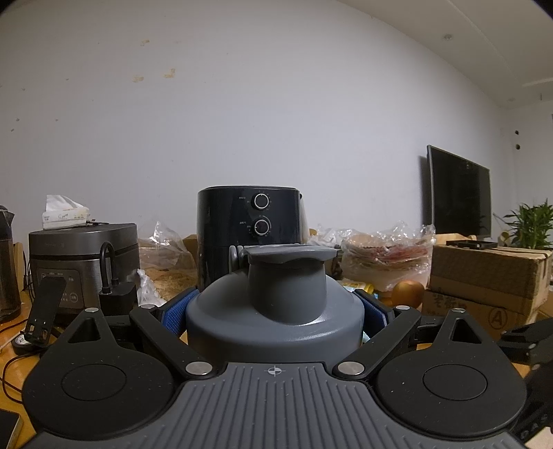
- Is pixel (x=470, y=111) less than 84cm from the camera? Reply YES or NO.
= NO
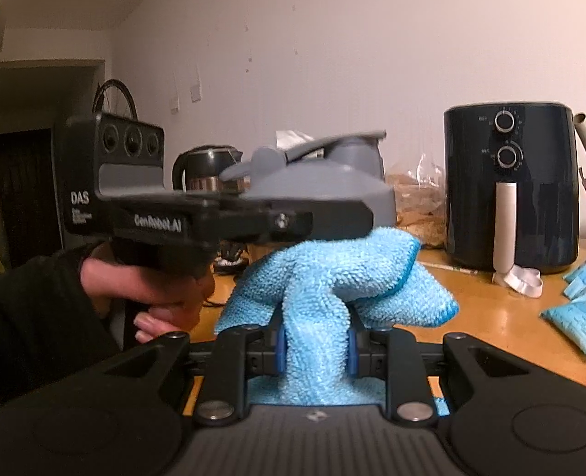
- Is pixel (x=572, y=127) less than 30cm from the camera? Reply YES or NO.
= NO
